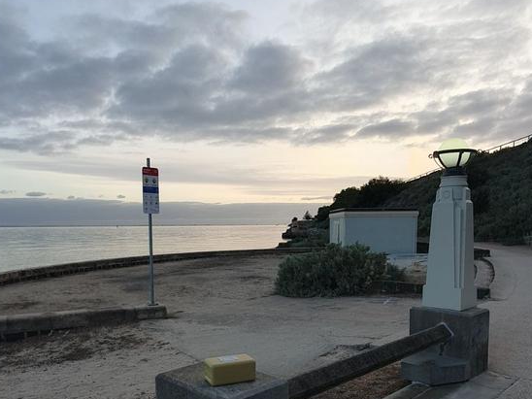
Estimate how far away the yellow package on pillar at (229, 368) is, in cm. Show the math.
Endpoints: (203, 373), (256, 367)
True span ≈ 28.0 cm
Span in pixels = √((256 - 203)² + (373 - 367)²) = 53 px
Focal length ≈ 500 px
Depth = focal length × true span / span in pixels = 500 × 28.0 / 53 = 264.2 cm
